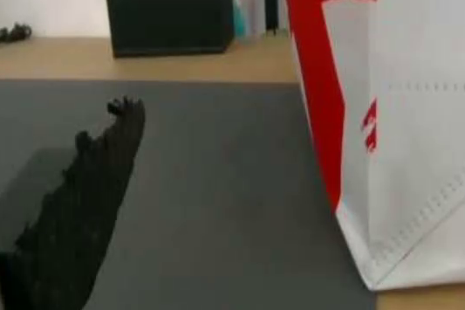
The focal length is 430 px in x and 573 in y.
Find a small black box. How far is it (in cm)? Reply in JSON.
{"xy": [160, 16], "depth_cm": 72.8}
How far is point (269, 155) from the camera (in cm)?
42.0
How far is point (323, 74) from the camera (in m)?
0.26
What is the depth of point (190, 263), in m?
0.29
